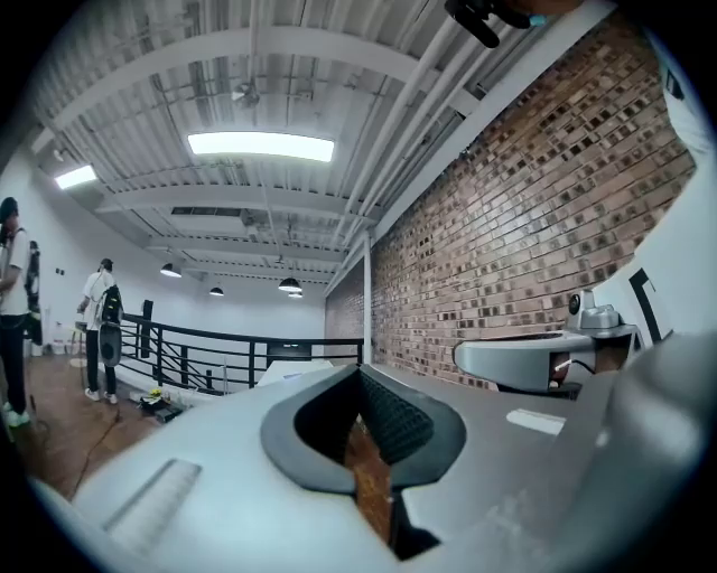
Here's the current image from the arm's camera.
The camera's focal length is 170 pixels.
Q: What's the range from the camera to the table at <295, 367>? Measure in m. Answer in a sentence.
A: It's about 1.40 m away.
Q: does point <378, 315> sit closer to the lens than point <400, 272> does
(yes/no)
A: no
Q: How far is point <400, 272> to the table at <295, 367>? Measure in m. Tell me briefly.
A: Around 1.40 m.
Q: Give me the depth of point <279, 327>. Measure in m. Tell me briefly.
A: Estimated at 5.55 m.
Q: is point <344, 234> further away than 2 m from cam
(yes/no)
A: yes
